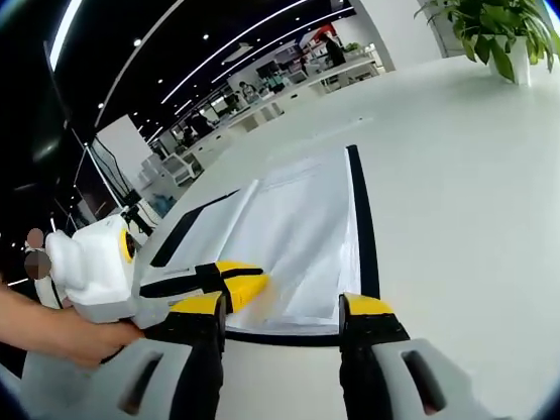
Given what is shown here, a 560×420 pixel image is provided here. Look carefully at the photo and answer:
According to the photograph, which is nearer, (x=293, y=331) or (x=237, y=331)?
(x=293, y=331)

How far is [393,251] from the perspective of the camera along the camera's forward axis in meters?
0.166

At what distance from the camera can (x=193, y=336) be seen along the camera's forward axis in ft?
0.220

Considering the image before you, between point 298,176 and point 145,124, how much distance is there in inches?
224.73

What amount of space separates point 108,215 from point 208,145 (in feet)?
7.468

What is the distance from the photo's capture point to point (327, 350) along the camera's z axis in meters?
0.130

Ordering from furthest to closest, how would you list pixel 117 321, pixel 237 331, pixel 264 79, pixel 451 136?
pixel 264 79 > pixel 451 136 > pixel 237 331 > pixel 117 321

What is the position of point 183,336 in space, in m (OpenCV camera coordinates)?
(-0.037, 0.050, 0.066)

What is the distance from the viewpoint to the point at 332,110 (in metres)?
0.619

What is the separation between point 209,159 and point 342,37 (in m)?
5.321

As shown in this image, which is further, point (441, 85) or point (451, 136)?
point (441, 85)

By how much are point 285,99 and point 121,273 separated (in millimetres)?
2464

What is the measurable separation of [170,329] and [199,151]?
303.8cm

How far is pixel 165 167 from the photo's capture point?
10.341 ft

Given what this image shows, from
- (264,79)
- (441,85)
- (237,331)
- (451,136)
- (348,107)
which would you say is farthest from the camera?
(264,79)

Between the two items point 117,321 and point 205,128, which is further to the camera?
point 205,128

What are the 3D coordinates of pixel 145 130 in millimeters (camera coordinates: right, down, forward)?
(-3424, -2003, 4373)

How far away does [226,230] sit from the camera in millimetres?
335

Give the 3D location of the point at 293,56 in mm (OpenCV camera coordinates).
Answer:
(322, -3614, 4053)

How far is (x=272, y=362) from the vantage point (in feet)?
0.463

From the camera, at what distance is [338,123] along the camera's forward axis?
492 mm

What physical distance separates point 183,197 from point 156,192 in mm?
3457

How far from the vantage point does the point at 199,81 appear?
4656mm
